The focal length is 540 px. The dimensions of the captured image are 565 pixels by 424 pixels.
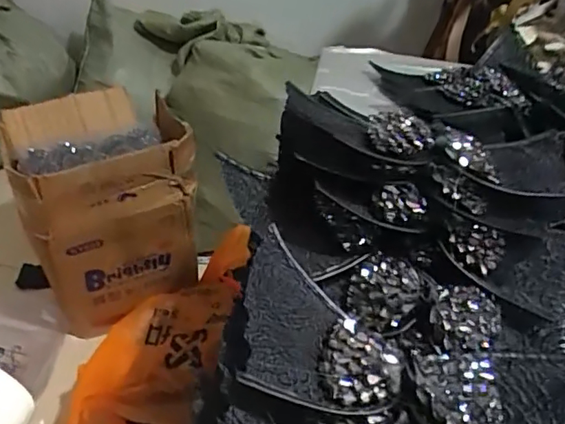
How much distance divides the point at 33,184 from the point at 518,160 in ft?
2.595

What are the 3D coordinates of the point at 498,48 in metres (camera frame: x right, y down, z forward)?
(0.267, -0.202, 0.668)

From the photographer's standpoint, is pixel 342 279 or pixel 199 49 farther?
pixel 199 49

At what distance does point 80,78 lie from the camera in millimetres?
1509

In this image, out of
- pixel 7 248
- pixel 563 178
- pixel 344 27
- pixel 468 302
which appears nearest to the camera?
pixel 468 302

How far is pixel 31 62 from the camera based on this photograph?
55.59 inches

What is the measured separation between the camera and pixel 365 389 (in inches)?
10.81

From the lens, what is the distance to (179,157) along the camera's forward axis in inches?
40.45

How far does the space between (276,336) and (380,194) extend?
0.404 feet

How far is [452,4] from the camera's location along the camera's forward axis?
1.031 metres

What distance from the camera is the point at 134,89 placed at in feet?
5.098

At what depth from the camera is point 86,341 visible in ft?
3.856

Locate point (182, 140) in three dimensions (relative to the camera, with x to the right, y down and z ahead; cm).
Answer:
(-19.0, -13.5, 101.3)

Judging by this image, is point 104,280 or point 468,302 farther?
point 104,280

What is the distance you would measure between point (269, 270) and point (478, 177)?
5.88 inches

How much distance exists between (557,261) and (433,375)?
0.132m

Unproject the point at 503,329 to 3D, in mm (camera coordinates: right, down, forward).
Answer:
(133, 71, 326)

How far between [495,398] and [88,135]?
1005 mm

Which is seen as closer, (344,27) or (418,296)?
(418,296)

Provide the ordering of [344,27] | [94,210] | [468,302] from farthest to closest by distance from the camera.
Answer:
1. [344,27]
2. [94,210]
3. [468,302]

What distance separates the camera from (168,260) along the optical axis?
1.152 meters

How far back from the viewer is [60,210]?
37.82 inches

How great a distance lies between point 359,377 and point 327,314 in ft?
0.163
